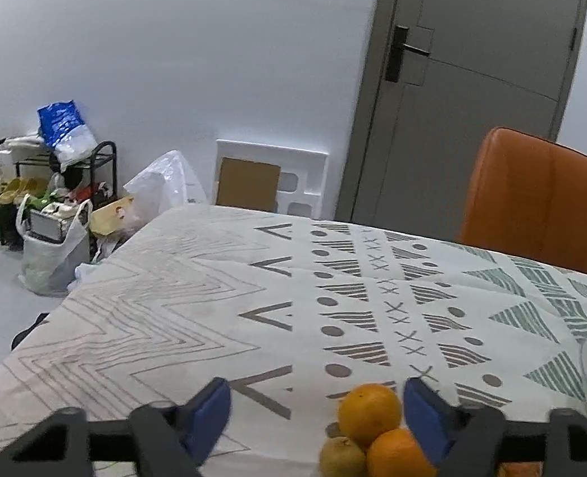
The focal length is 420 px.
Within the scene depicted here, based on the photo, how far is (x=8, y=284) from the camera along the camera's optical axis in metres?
1.485

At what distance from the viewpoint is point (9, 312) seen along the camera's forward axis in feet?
4.380

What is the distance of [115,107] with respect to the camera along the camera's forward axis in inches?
64.97

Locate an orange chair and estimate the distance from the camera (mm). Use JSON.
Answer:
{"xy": [549, 204], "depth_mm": 752}

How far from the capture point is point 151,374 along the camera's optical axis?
0.251 metres

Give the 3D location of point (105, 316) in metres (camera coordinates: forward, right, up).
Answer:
(0.297, -0.147, -0.056)

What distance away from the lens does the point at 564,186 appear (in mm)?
744

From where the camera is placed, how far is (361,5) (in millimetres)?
1432

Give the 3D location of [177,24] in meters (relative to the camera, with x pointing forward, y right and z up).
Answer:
(1.506, -0.480, 0.883)

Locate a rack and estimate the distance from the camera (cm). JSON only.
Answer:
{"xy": [109, 155], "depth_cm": 168.1}

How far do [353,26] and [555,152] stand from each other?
1008 mm

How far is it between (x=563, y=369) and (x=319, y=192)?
145.6 centimetres

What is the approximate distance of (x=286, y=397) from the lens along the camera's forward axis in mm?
248

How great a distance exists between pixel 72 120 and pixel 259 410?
5.803 feet

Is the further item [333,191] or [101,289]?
[333,191]

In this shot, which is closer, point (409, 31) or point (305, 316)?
point (305, 316)

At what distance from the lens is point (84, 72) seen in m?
1.590

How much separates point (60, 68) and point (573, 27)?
7.363ft
